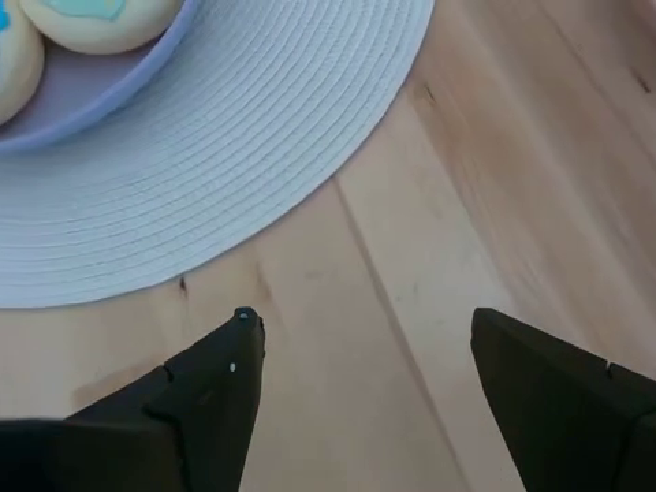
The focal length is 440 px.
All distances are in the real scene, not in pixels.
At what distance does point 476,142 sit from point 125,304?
0.162 metres

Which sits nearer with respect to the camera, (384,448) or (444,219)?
(384,448)

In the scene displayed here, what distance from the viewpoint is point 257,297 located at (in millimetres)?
178

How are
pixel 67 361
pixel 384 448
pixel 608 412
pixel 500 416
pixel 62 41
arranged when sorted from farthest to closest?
pixel 62 41
pixel 67 361
pixel 384 448
pixel 500 416
pixel 608 412

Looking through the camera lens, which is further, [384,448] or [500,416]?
[384,448]

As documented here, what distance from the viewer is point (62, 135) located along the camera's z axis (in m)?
0.186

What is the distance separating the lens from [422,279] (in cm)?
17.3

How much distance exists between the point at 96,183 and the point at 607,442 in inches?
8.10

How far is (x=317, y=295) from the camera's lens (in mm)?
175

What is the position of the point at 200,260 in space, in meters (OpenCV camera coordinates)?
(-0.052, 0.006, 0.181)

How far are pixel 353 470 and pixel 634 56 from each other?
20.7cm

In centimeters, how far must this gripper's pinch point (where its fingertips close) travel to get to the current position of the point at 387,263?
6.9

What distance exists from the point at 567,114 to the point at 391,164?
0.078 m

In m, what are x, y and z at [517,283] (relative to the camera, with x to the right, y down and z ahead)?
(0.072, 0.014, 0.168)

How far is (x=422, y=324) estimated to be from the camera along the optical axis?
0.167 metres

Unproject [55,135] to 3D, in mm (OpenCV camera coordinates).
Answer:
(-114, -46, 184)

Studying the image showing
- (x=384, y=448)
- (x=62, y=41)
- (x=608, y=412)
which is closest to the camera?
(x=608, y=412)

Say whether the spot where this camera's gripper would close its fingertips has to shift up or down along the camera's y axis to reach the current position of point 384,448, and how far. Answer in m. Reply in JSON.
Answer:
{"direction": "down", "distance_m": 0.053}

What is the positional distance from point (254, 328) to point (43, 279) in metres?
0.139

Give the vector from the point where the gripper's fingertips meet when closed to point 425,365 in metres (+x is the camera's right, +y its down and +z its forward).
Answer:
(0.026, 0.025, 0.054)

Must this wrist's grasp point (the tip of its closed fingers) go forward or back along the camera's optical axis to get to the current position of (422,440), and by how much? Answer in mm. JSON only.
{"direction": "forward", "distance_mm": 46}

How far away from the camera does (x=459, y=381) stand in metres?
0.160

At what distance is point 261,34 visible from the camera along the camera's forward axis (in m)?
0.212

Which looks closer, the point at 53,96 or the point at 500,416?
the point at 500,416

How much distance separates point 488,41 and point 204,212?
14.9 cm

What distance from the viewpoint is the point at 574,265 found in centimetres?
16.8

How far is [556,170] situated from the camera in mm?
180
